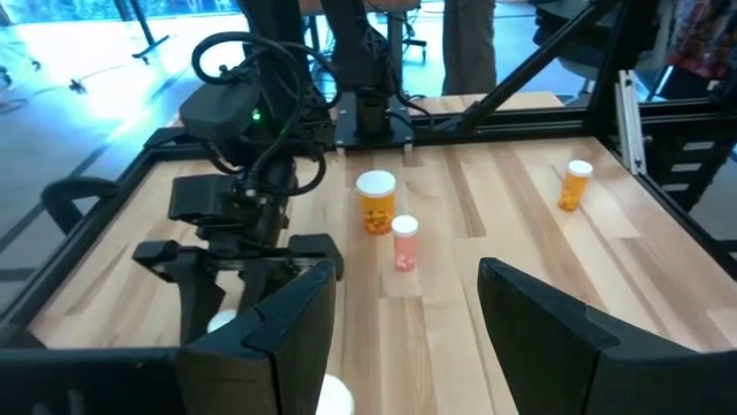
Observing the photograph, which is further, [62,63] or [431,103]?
[62,63]

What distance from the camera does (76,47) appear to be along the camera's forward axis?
381.8cm

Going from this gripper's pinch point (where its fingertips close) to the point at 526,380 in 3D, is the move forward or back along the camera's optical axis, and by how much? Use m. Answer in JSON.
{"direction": "back", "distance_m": 0.031}

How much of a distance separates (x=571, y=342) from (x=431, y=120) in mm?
583

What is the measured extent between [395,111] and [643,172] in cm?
37.4

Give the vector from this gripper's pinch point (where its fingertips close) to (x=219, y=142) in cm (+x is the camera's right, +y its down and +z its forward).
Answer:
(-13.1, -7.3, 18.4)

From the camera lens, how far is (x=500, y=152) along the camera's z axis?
582mm

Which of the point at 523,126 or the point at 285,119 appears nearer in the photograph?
the point at 285,119

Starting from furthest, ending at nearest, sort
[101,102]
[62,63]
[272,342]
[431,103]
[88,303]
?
[62,63]
[101,102]
[431,103]
[88,303]
[272,342]

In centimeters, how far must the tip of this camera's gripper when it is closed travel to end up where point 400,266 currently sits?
30.3

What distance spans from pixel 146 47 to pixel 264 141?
4371mm

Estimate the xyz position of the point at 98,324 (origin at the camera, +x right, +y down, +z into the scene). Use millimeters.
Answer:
(-278, 115, 375)

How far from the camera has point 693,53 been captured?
7.089 feet

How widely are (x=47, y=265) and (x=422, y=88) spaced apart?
8.551ft

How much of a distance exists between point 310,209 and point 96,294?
25.8 cm

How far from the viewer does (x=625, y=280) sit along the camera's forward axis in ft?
1.258

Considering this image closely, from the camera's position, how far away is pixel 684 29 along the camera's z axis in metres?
2.173

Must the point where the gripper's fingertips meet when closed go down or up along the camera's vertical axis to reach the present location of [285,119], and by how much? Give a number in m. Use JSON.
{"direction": "up", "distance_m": 0.103}

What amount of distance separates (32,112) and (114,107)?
64.4 cm

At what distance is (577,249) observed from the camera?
421 mm

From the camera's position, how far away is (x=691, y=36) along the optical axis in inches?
84.81

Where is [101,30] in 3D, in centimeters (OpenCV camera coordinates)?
(-301.9, -201.4, 411.7)

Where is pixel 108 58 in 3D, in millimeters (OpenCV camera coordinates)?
(-2538, -1471, 3552)

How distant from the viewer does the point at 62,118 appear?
2.745 metres

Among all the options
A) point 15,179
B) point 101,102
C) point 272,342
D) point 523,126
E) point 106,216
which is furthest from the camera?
point 101,102

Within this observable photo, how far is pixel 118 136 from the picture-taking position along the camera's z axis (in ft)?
8.145

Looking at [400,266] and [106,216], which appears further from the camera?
[106,216]
